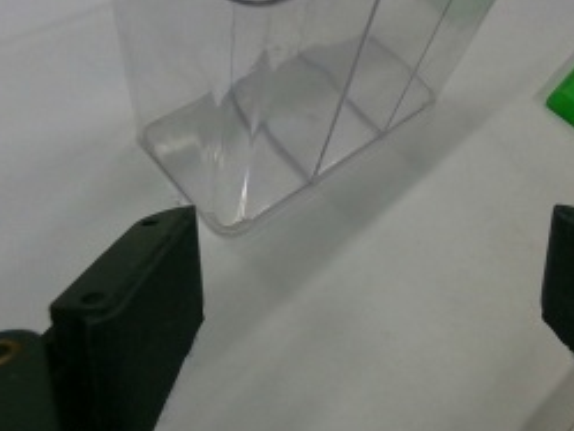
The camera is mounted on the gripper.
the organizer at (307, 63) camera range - 123 mm
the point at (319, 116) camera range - 153 mm
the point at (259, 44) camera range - 106 mm
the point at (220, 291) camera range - 174 mm
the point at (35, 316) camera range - 163 mm
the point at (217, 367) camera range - 162 mm
